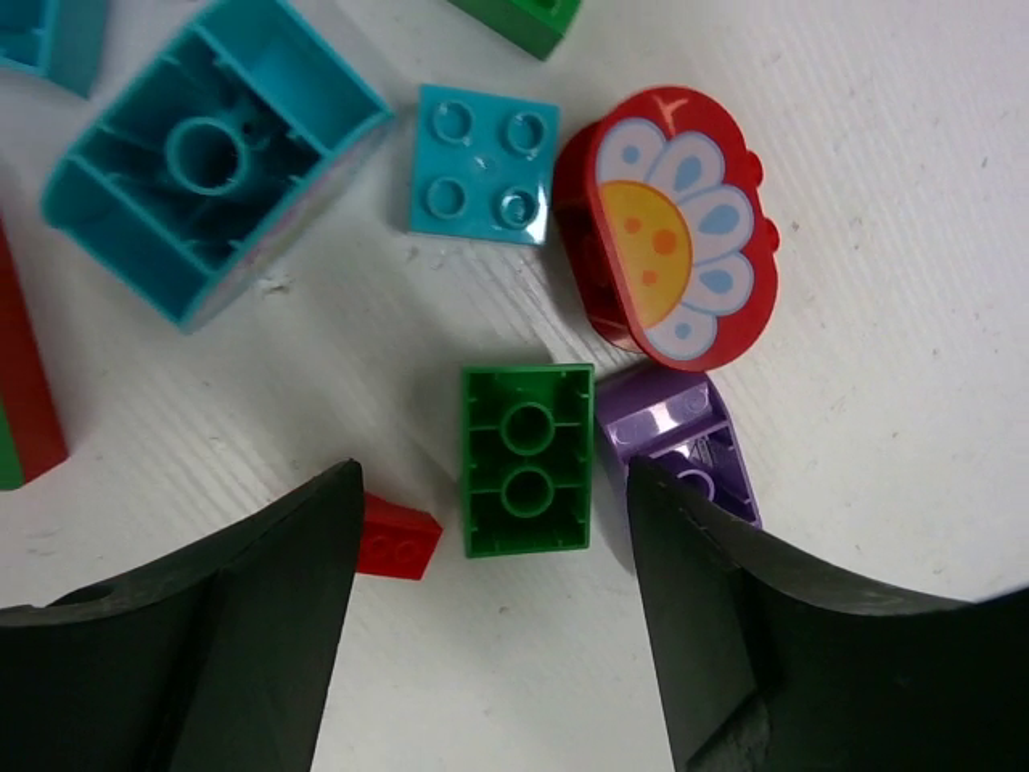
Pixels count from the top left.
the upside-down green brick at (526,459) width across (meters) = 0.032
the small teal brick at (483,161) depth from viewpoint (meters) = 0.139
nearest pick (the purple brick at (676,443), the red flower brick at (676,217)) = red flower brick
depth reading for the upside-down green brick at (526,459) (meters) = 0.156
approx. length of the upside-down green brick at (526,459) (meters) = 0.046
